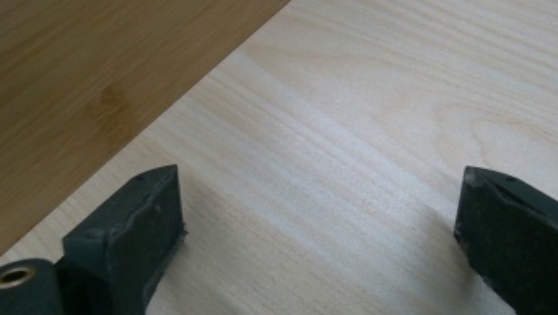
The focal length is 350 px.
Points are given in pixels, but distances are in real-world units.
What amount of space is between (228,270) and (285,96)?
0.06 m

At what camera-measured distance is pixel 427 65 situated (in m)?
0.13

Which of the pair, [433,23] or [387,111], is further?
[433,23]

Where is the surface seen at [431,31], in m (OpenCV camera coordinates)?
(0.062, -0.051, 0.143)

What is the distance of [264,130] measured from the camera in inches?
4.76

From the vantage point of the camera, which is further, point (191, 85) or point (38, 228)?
point (191, 85)

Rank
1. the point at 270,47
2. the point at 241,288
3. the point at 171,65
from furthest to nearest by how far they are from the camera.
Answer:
the point at 270,47 > the point at 171,65 > the point at 241,288

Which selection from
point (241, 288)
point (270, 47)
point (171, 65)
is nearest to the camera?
point (241, 288)

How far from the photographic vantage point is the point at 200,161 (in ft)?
0.38

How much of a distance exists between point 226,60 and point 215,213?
2.45 inches

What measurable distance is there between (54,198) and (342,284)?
3.44 inches

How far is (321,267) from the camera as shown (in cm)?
9.8

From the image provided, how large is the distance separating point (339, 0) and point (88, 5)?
10.5 centimetres

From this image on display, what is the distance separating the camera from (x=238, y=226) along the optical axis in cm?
10.4

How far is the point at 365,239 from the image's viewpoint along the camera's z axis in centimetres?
10.1

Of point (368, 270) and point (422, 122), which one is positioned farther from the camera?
point (422, 122)

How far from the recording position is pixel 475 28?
0.14m

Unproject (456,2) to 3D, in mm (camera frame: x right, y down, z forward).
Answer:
(77, -68, 152)

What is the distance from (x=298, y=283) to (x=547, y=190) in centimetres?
8.2

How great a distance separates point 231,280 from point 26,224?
0.202ft

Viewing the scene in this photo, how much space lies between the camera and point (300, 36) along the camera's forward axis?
0.470 feet

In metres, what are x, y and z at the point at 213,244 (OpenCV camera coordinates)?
(-0.019, 0.025, 0.102)

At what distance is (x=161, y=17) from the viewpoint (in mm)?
103
